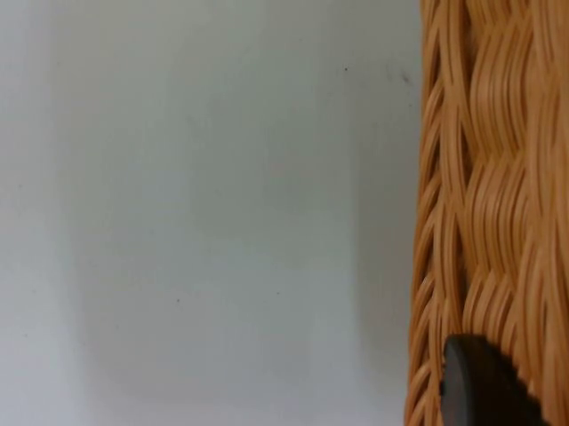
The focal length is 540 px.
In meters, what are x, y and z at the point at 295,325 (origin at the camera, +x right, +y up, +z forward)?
(0.004, -0.049, 0.260)

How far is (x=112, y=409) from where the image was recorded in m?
0.227

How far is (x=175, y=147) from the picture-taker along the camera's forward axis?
229mm

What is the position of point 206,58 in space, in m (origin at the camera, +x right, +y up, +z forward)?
(-0.034, 0.070, 0.232)

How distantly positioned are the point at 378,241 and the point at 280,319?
0.210ft

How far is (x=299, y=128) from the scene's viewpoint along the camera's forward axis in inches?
9.93

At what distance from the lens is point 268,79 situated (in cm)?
24.4

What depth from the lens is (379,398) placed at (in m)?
0.283

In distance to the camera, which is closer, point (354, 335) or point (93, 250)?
point (93, 250)

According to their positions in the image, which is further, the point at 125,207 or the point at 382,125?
the point at 382,125

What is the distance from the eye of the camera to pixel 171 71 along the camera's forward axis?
0.226 meters

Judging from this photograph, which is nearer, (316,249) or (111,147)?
(111,147)

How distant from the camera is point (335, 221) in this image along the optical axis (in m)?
0.265

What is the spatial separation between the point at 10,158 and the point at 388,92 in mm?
171

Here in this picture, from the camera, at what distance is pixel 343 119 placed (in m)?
0.262

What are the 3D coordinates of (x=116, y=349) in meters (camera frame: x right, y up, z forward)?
(-0.070, -0.052, 0.226)

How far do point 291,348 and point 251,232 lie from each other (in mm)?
60

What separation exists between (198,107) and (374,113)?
89mm

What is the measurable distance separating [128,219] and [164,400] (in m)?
0.080

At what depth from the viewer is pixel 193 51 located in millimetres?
229

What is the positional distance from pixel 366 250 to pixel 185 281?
0.093 m
